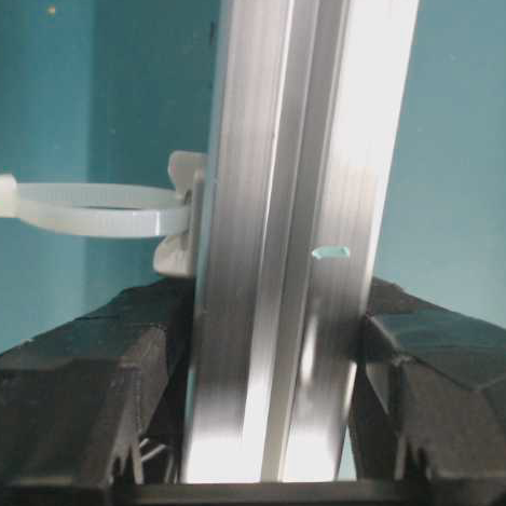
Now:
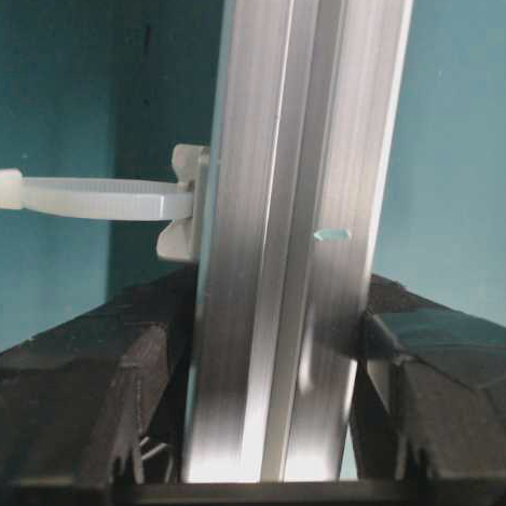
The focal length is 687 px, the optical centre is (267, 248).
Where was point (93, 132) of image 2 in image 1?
[167, 107]
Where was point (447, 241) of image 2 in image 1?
[454, 194]
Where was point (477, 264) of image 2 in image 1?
[479, 214]
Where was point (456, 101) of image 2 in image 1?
[460, 79]
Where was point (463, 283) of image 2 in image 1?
[468, 229]
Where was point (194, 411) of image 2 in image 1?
moved
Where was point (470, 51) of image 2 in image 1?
[471, 37]
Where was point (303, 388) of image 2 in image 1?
moved
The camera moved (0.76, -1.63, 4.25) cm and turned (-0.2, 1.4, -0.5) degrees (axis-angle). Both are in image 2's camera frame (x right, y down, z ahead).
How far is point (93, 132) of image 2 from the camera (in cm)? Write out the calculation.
In image 1: (167, 107)
Lens distortion: small
Without the rotation = (167, 107) rotated by (0.2, -1.4, 0.5) degrees = (151, 103)
Parallax in x = 151 - 93 = 58 px
Pixels from centre = 151 - 267 = -116 px
Depth = (focal length · move right - pixels from centre · move ahead) / parallax = (687 · 0.76 - (-116) · 4.25) / 58 = (522.12 - (-493)) / 58 = 1015.12 / 58 = 17.5 cm
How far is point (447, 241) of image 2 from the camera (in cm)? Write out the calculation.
In image 1: (454, 194)
Lens distortion: small
Without the rotation = (454, 194) rotated by (0.2, -1.4, 0.5) degrees = (437, 193)
Parallax in y = 193 - 241 = -48 px
Pixels from centre = 193 - 248 = -55 px
Depth = (focal length · move down - pixels from centre · move ahead) / parallax = (687 · (-1.63) - (-55) · 4.25) / (-48) = (-1119.81 - (-233.75)) / (-48) = -886.06 / (-48) = 18.5 cm
